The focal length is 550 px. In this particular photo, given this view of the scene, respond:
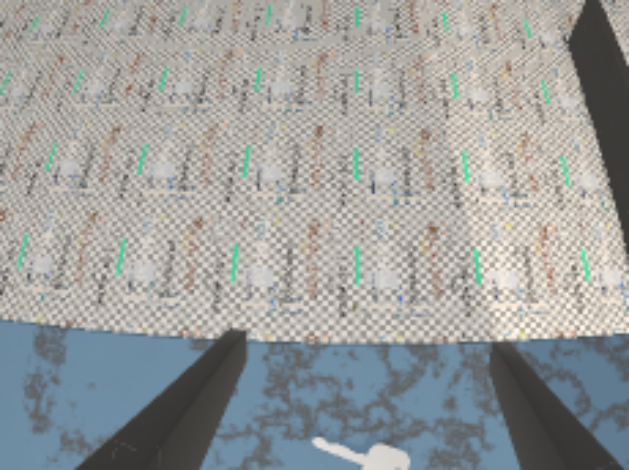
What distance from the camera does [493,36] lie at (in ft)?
5.05

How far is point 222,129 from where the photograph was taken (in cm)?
138.9

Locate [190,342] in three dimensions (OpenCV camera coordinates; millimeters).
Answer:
(-76, 65, 325)

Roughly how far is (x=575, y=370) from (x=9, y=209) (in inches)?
54.27

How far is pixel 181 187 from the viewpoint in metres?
1.31

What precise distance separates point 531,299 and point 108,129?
3.762ft

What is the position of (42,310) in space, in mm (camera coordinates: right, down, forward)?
(-631, 181, 1173)

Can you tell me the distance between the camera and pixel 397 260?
1.22 m

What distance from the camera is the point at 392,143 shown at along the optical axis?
4.466 ft

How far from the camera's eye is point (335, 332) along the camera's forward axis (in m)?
1.15

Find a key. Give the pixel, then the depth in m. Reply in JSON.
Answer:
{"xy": [373, 463], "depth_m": 0.289}

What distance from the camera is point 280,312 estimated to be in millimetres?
1169

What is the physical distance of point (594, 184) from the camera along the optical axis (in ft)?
4.25
